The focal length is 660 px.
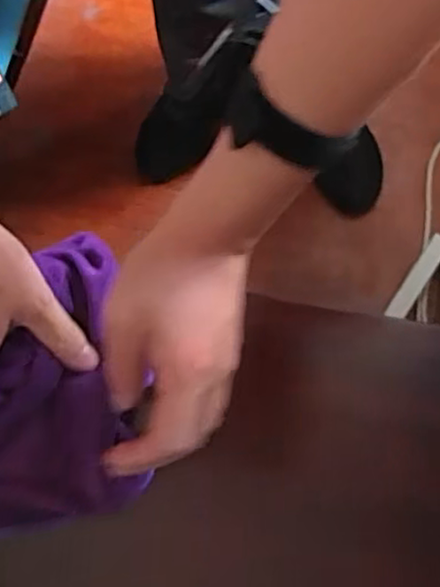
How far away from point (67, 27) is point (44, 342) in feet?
2.588

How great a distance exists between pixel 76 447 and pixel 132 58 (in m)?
0.839

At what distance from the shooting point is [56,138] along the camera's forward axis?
1068 mm

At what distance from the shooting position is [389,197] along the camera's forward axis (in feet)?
3.228

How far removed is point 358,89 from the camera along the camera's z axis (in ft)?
0.954

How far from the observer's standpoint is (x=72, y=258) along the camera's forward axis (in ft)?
1.507

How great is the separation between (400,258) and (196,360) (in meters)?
0.654

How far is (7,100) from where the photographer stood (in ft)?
1.282

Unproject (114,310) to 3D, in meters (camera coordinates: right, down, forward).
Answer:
(-0.054, 0.007, 0.364)

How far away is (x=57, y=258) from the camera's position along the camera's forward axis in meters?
0.458

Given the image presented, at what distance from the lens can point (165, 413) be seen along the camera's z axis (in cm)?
35.9

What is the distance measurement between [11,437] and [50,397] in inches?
1.24

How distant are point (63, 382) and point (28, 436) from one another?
0.036m

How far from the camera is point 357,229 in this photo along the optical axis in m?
0.978

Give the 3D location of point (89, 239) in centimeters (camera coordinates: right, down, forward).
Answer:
(-8.8, -4.0, 47.3)

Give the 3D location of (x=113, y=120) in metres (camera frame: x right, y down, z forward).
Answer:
(-0.176, -0.296, 1.121)

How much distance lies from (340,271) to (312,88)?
0.675 m

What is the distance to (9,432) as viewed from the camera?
442 millimetres
